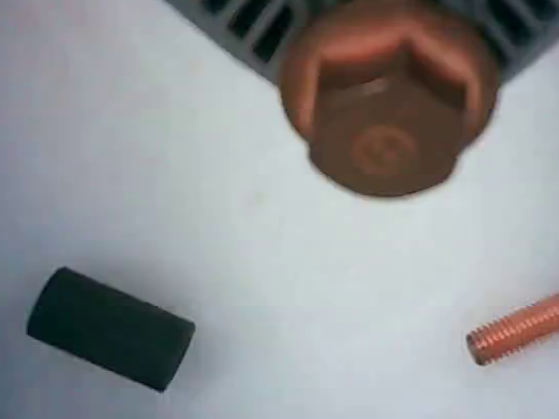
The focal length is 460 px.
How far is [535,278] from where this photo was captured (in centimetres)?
23.1

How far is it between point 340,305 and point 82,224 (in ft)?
0.485

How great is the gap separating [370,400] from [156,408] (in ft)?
0.387

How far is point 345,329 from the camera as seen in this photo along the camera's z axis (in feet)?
0.801

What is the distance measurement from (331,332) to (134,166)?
137mm

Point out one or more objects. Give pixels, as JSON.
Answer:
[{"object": "black sleeve", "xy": [109, 327]}, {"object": "copper bolt", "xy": [389, 115]}]

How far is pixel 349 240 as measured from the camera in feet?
0.789

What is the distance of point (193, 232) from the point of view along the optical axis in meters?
0.249

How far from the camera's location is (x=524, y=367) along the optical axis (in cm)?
23.5

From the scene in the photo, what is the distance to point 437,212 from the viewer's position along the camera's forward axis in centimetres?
23.5

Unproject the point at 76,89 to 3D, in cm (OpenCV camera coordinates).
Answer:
(-10.9, -6.4, 24.6)

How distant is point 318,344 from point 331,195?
0.260ft

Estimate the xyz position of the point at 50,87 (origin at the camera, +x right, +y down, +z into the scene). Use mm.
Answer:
(-123, -65, 248)

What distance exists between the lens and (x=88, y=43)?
0.242 meters

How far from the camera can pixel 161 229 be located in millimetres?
252
